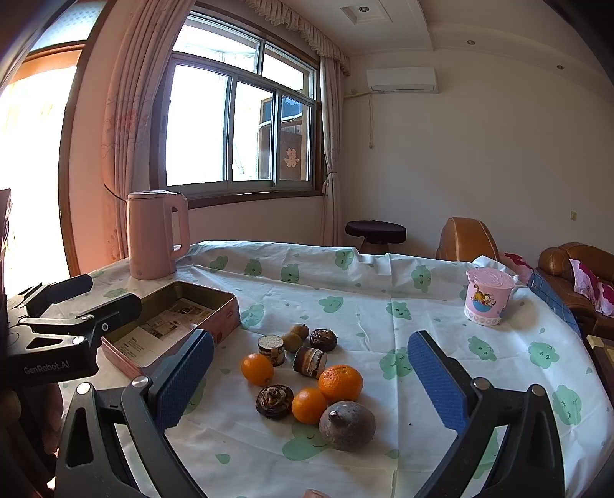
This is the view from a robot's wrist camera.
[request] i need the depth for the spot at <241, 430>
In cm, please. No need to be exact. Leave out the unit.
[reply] 18
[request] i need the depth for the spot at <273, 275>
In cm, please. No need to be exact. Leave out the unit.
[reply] 53
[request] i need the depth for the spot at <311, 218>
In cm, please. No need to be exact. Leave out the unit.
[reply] 240
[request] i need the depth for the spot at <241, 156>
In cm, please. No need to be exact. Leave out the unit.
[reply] 164
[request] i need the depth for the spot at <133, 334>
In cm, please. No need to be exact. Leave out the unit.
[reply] 29
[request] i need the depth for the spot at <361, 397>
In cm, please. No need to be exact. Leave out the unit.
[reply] 22
